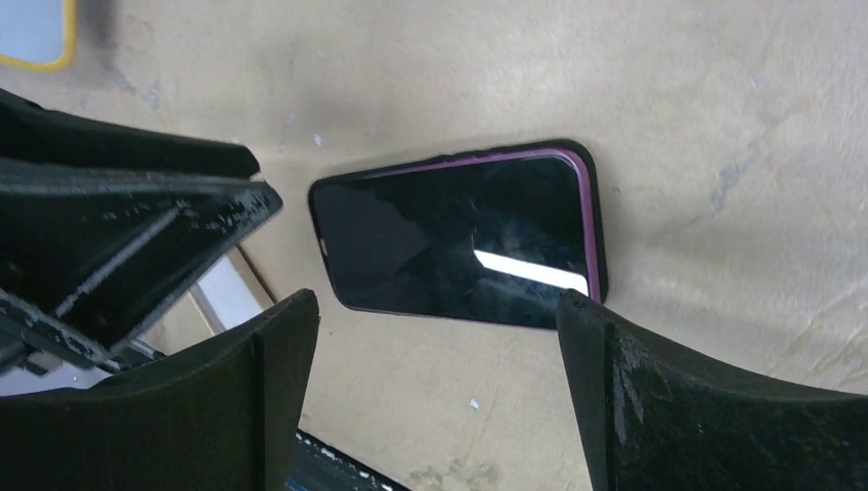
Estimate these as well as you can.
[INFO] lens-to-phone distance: 8 inches
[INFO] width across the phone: 3 inches
